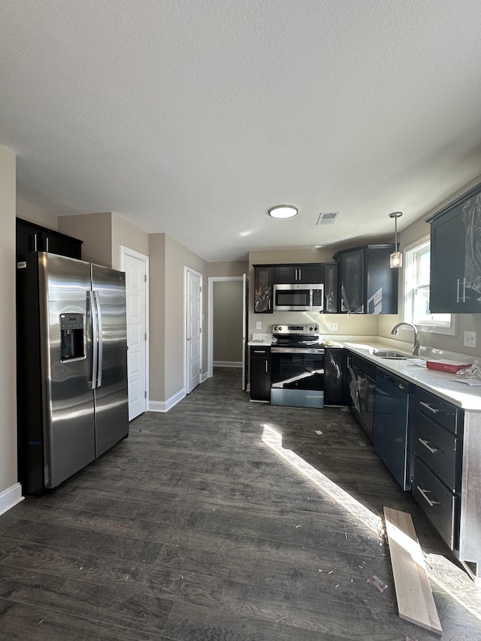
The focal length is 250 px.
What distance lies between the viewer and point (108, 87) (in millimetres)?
1244

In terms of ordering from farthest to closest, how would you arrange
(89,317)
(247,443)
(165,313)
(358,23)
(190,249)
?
(190,249)
(165,313)
(247,443)
(89,317)
(358,23)

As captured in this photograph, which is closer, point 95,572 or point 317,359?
point 95,572

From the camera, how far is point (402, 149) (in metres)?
1.68

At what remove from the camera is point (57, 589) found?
1249 mm

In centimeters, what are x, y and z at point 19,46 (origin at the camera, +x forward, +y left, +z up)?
(107, 94, 117)

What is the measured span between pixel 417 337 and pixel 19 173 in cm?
408

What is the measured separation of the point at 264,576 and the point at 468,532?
110 centimetres

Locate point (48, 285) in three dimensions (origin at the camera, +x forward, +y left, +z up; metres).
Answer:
(1.82, 1.40, 0.26)

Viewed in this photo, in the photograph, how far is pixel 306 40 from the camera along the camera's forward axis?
1.02 m

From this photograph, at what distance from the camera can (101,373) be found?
7.47 feet

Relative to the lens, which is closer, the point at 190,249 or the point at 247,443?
the point at 247,443

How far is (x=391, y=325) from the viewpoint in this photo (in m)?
3.66

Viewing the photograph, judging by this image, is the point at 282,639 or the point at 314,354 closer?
the point at 282,639

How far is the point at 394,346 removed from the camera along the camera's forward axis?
11.3 feet

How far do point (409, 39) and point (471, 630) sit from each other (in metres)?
2.53

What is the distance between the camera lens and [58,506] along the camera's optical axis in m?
1.79

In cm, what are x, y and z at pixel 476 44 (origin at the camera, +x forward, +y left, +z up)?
(104, -98, 115)

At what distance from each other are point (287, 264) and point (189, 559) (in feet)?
11.9

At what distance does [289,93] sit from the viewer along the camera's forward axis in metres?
1.27

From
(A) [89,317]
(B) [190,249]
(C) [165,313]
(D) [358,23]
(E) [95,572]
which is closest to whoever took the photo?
(D) [358,23]

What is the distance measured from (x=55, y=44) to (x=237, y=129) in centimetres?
89

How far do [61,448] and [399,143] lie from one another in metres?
3.22
